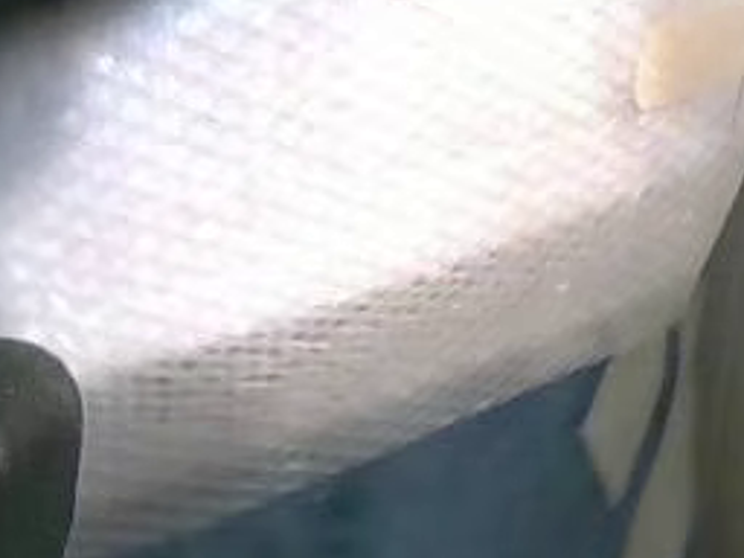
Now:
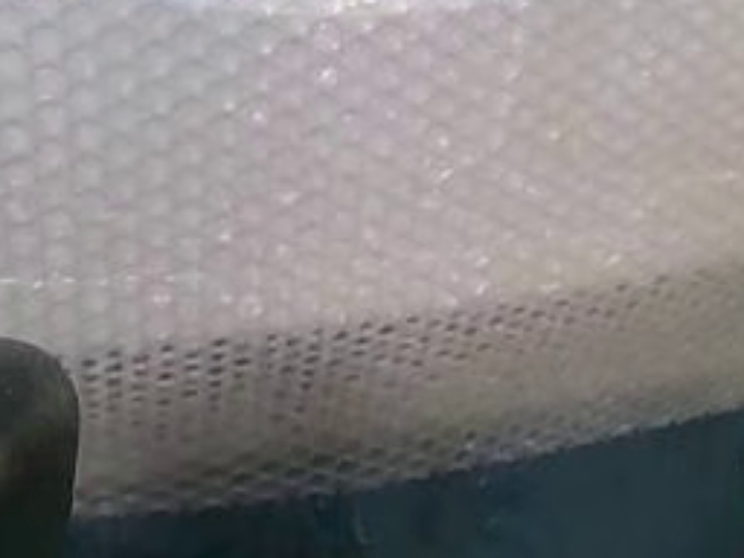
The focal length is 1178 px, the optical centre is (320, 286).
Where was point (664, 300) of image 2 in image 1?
[463, 288]
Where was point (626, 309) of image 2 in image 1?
[427, 303]
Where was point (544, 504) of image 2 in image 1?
[382, 508]
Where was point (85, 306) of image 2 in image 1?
out of view
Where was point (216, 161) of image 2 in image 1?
out of view
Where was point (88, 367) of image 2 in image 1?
out of view
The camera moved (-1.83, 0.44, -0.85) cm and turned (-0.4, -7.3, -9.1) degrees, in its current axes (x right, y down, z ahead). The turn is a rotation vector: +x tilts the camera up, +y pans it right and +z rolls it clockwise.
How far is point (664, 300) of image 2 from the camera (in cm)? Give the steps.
Match in image 1: (463, 288)
Lens distortion: small
Without the rotation = (463, 288) rotated by (0.4, 7.3, 9.1) degrees = (616, 315)
Parallax in x = 616 - 664 = -48 px
Pixels from centre = 616 - 320 = 296 px
Depth = (focal length × move right - pixels from centre × move ahead) / parallax = (1178 × (-1.83) - 296 × (-0.85)) / (-48) = (-2155.74 - (-251.6)) / (-48) = -1904.14 / (-48) = 39.7 cm
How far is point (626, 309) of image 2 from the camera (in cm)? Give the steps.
Match in image 1: (427, 303)
Lens distortion: small
Without the rotation = (427, 303) rotated by (0.4, 7.3, 9.1) degrees = (577, 324)
Parallax in x = 577 - 626 = -49 px
Pixels from centre = 577 - 320 = 257 px
Depth = (focal length × move right - pixels from centre × move ahead) / parallax = (1178 × (-1.83) - 257 × (-0.85)) / (-49) = (-2155.74 - (-218.45)) / (-49) = -1937.29 / (-49) = 39.5 cm
